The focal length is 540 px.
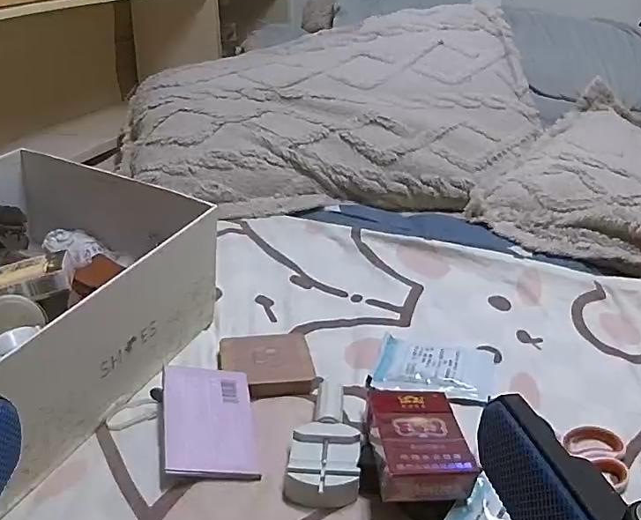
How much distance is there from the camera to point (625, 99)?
81.2 centimetres

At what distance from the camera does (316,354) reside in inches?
18.45

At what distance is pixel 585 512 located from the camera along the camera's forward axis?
7.3 centimetres

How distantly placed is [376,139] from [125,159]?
35.5 cm

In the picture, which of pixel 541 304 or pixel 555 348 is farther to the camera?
pixel 541 304

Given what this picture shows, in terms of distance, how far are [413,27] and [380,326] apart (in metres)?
0.566

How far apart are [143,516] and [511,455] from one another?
27.8 centimetres

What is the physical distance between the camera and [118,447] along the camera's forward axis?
345 millimetres

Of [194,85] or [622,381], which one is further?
[194,85]

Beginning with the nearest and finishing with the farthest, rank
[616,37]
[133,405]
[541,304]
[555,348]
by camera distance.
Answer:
1. [133,405]
2. [555,348]
3. [541,304]
4. [616,37]

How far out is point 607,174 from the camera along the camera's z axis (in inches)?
24.59

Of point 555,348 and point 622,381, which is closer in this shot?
point 622,381

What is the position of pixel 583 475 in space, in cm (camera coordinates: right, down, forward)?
(4.6, 3.7, 8.1)

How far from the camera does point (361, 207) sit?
720 mm

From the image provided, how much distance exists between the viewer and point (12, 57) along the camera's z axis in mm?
896

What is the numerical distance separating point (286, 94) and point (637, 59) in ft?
2.072

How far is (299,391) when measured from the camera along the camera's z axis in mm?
422

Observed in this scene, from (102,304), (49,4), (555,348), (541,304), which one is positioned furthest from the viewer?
(49,4)

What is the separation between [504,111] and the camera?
2.631 ft

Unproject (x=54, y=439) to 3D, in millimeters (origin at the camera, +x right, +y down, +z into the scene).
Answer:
(-174, 122, 318)

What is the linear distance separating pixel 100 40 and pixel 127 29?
0.302ft

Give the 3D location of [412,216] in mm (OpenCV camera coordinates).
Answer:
(119, -55, 697)

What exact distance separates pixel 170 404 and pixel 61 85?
3.070 feet
